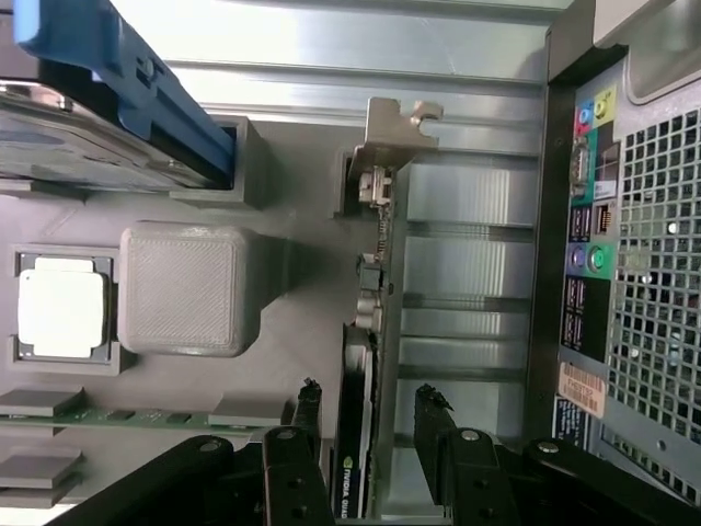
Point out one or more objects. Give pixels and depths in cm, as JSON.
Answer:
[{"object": "gpu", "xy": [362, 363], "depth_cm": 16.0}, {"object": "silver end bracket", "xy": [391, 141], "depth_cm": 11.0}]

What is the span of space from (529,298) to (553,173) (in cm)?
6.8

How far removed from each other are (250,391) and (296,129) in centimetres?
14.3

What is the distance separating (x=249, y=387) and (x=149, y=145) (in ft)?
0.496

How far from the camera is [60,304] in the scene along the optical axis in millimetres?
214

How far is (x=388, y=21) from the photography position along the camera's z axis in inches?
9.14

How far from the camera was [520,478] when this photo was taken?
9.3 centimetres

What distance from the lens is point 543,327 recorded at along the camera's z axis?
0.227 m

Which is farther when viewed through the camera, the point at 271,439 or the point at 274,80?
the point at 274,80

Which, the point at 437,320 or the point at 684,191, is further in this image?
the point at 437,320

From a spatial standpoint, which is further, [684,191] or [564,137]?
[564,137]

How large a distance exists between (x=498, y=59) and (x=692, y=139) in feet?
0.383

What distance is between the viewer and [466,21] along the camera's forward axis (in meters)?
0.232

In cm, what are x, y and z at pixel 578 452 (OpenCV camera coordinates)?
(5.2, 4.2, 9.7)

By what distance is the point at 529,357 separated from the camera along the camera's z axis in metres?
0.229

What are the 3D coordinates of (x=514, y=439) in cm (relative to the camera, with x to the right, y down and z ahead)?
(9.3, 9.7, 24.2)

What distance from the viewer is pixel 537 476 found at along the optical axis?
94 millimetres

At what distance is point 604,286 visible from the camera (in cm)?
19.2
